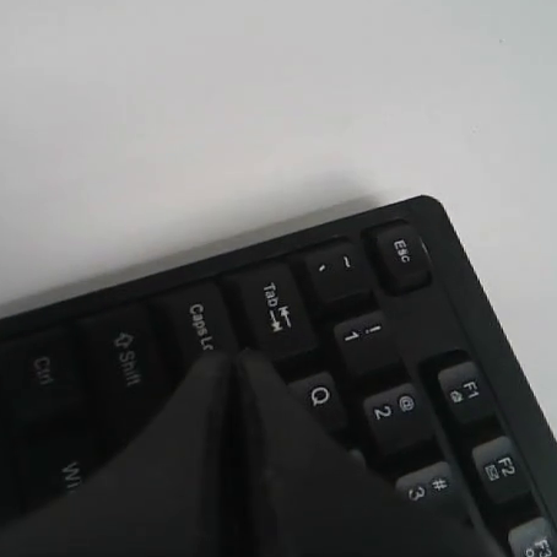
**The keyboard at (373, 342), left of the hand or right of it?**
right

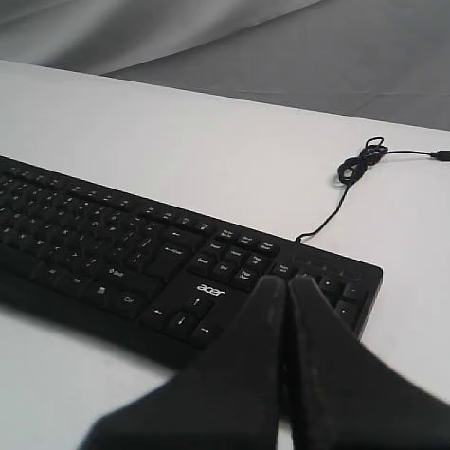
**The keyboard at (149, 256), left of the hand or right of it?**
left

